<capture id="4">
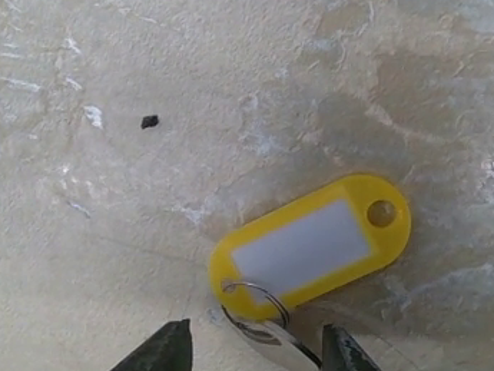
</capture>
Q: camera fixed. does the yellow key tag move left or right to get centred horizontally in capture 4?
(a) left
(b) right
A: a
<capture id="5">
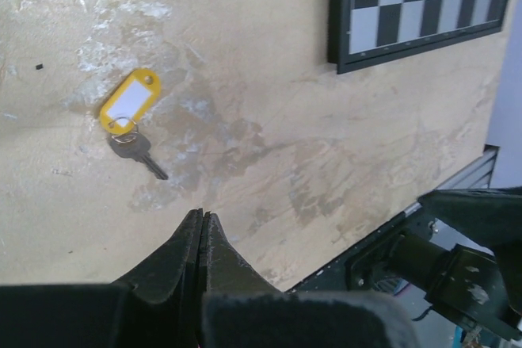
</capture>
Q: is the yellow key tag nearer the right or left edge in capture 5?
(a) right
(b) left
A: b
